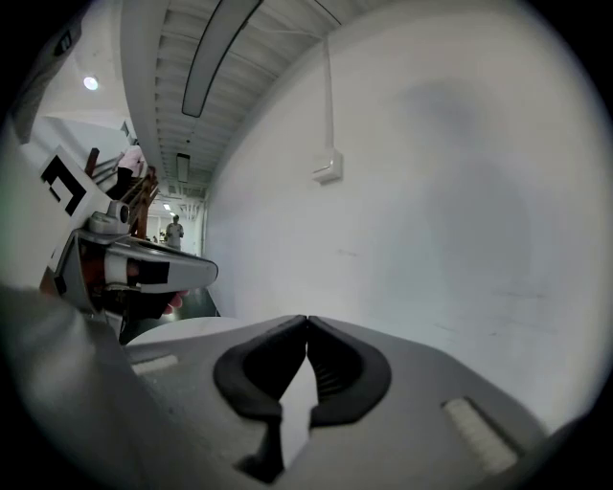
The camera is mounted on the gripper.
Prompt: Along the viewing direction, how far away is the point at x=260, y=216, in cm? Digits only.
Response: 76.0

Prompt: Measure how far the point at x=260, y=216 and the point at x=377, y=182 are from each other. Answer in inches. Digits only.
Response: 24.3

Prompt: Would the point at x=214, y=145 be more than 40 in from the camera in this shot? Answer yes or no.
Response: yes

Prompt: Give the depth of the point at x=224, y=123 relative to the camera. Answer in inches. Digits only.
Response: 54.8

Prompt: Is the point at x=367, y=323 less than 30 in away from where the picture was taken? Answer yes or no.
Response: yes

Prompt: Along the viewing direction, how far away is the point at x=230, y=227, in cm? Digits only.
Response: 118.7

